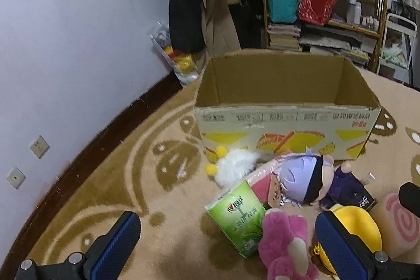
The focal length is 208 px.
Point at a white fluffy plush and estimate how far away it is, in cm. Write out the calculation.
Location: (235, 165)
Edge pixels: (216, 182), (251, 150)
Apparent size = √((251 - 216)² + (182 - 150)²) = 47 px
True size ≈ 6.4 cm
Distance from the camera = focal length × true size / apparent size = 208 × 6.4 / 47 = 28.3 cm
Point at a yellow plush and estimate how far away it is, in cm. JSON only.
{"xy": [358, 225], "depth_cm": 19.3}
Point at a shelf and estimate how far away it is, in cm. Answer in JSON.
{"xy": [354, 29], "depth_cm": 81.9}
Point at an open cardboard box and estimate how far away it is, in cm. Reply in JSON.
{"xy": [285, 122], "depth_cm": 23.8}
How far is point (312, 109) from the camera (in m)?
0.22
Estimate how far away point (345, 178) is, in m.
0.21
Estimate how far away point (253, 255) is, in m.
0.22
